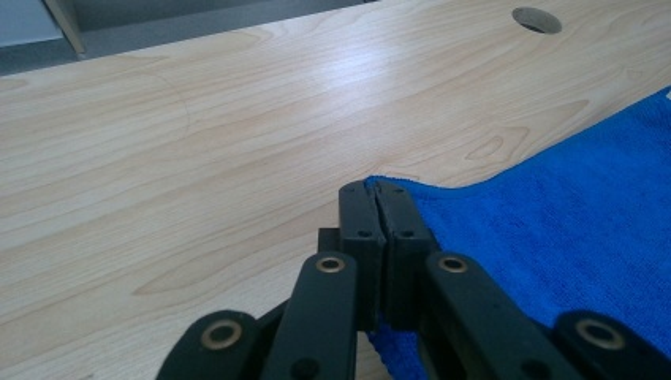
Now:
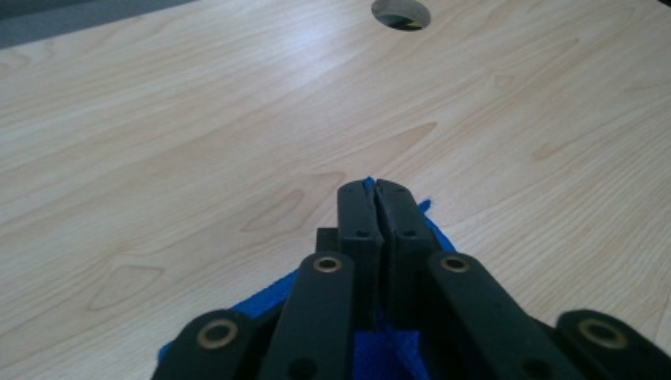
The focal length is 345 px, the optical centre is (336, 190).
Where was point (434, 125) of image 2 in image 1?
[587, 102]
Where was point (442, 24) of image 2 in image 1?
[572, 30]
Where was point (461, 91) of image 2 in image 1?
[602, 79]
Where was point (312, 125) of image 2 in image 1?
[494, 94]
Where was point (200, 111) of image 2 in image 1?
[408, 77]
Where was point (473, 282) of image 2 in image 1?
on the gripper
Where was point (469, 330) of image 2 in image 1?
on the gripper
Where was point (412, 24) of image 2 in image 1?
[543, 30]
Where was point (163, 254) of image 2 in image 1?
[416, 167]
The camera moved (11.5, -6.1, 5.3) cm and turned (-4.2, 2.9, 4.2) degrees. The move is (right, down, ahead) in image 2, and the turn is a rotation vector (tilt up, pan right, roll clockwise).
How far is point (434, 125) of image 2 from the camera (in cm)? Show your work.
In image 1: (587, 102)
Lens distortion: small
Without the rotation = (587, 102) rotated by (4.2, -2.9, -4.2) degrees = (559, 61)
Disparity in x = 559 - 434 = 125 px
Pixels from centre = 559 - 336 = 223 px
Depth = (focal length · move right - pixels from centre · move ahead) / disparity = (345 · 11.5 - 223 · 5.3) / 125 = (3967.5 - 1181.9) / 125 = 2785.6 / 125 = 22.3 cm
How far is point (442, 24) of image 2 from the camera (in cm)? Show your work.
In image 1: (572, 30)
Lens distortion: small
Without the rotation = (572, 30) rotated by (4.2, -2.9, -4.2) degrees = (543, -13)
Disparity in x = 543 - 442 = 101 px
Pixels from centre = 543 - 336 = 207 px
Depth = (focal length · move right - pixels from centre · move ahead) / disparity = (345 · 11.5 - 207 · 5.3) / 101 = (3967.5 - 1097.1) / 101 = 2870.4 / 101 = 28.4 cm
